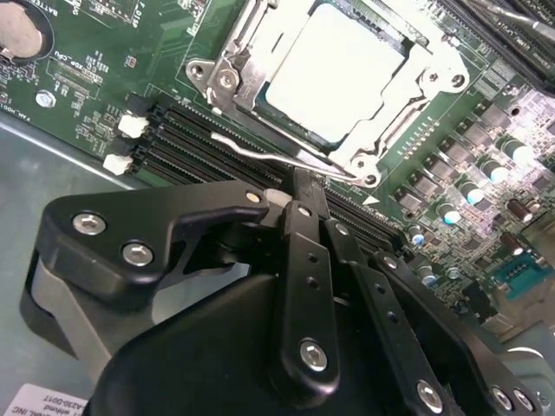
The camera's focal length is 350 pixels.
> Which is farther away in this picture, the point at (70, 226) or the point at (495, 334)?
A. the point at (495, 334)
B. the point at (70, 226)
A
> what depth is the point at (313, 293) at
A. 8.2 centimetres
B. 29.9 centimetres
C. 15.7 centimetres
A
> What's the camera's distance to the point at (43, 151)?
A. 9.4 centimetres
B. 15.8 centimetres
B
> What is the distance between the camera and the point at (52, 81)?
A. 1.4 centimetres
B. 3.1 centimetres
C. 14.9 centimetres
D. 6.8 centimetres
C
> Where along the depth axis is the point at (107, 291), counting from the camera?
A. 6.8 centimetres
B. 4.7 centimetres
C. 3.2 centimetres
A
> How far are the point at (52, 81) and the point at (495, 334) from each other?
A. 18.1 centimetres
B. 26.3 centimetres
B
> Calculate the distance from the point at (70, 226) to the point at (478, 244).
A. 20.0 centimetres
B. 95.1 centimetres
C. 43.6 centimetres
A
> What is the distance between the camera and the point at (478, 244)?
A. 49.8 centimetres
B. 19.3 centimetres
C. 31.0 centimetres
B
